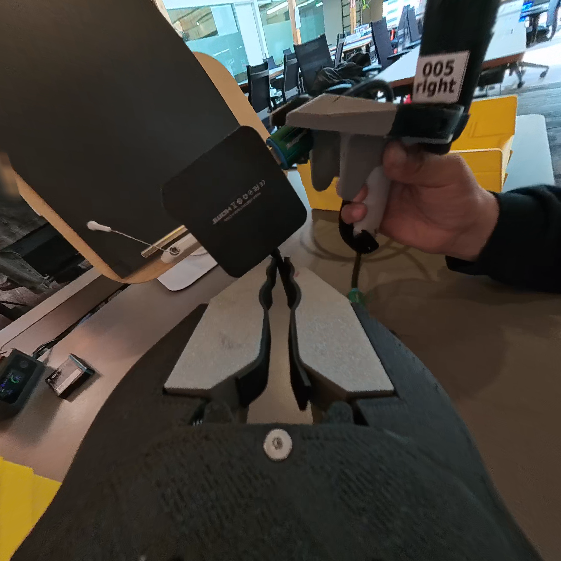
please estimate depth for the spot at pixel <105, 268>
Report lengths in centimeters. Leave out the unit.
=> 27.7
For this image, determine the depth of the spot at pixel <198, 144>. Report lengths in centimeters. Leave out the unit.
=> 34.6
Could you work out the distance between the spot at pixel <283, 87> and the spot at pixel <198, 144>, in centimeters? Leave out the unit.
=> 377.4
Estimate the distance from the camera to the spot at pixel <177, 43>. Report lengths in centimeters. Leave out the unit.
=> 34.8
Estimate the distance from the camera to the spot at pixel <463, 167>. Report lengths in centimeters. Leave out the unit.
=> 18.1
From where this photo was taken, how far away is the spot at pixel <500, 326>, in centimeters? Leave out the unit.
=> 22.5
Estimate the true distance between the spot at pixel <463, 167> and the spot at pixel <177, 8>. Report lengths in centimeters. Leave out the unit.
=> 755.4
